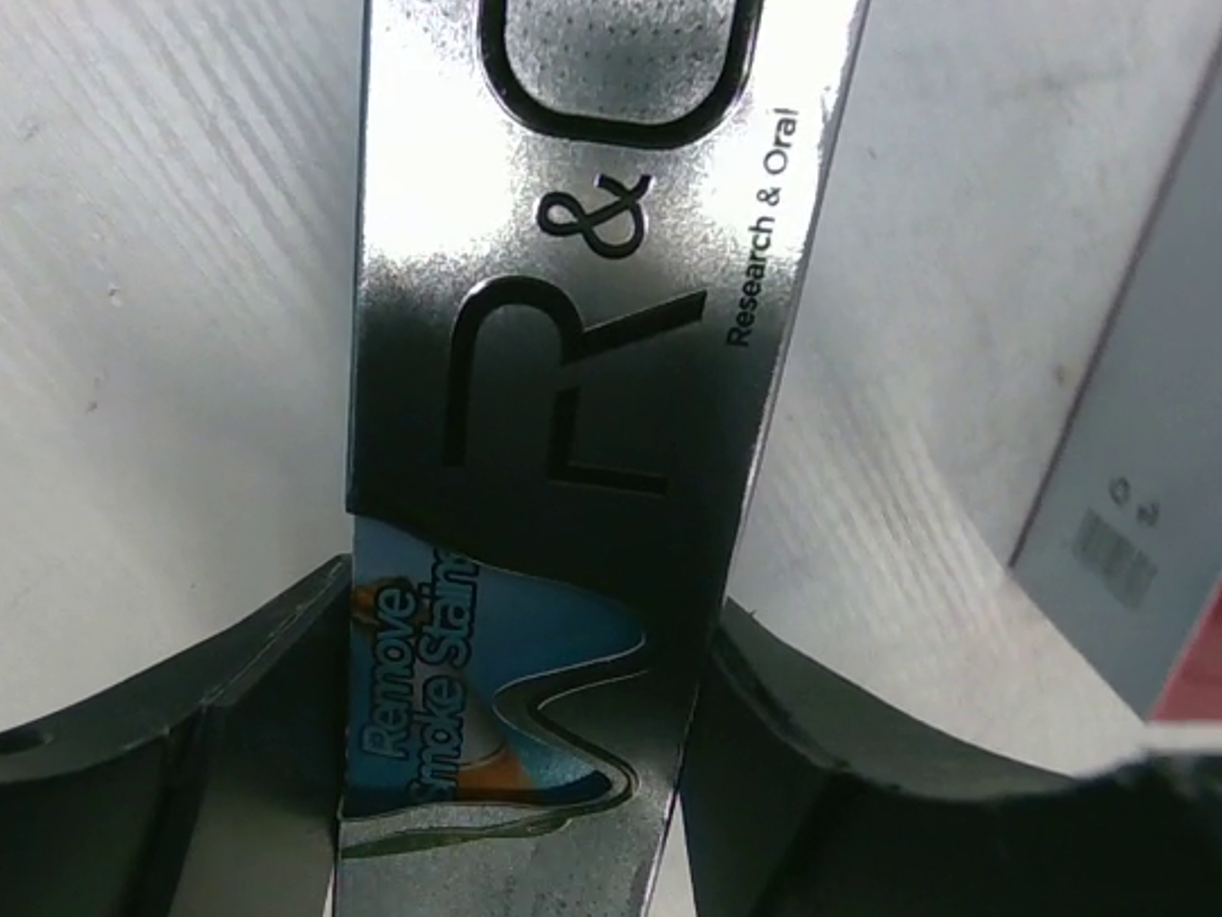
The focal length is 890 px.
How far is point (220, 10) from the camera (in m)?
0.120
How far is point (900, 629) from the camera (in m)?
0.174
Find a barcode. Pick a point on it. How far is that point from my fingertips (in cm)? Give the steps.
Where the fingertips would meet: at (514, 579), depth ≈ 14.9 cm
Barcode: at (1103, 547), depth ≈ 14.2 cm
Forward = object depth - fingertip depth = 14.2 - 14.9 = -0.7 cm
Right of the fingertips ≈ 9.6 cm
Down from the fingertips ≈ -0.6 cm
Straight-line distance = √(forward² + right² + down²) = √((-0.7)² + 9.6² + (-0.6)²) = 9.6 cm
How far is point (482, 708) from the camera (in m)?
0.118
